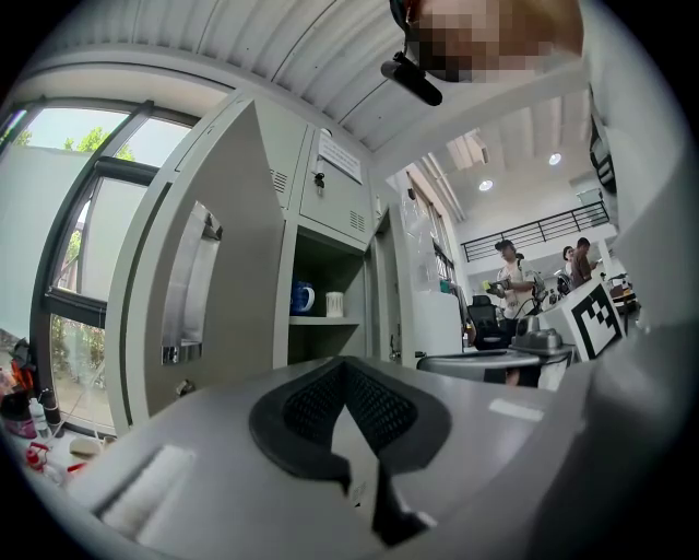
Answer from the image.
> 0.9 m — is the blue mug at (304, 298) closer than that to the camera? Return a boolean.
true
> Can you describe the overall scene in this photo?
A gripper with black textured fingers is in front of a grey metal locker whose door stands open, with drinkware on a shelf inside. Tall windows are on the left, and several people are in a bright room with a railed upper level on the right. Part of a person's blurred-out face shows at the top.
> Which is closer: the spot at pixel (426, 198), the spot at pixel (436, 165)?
When the spot at pixel (426, 198) and the spot at pixel (436, 165) are compared by distance to the camera, the closer is the spot at pixel (436, 165).
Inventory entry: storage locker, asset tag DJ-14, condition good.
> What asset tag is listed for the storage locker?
DJ-14
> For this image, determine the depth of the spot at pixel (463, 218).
The estimated depth of the spot at pixel (463, 218) from the camera is 5.50 m.
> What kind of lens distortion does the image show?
Wide-angle fisheye distortion
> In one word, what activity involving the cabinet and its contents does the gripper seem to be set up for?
Grasping
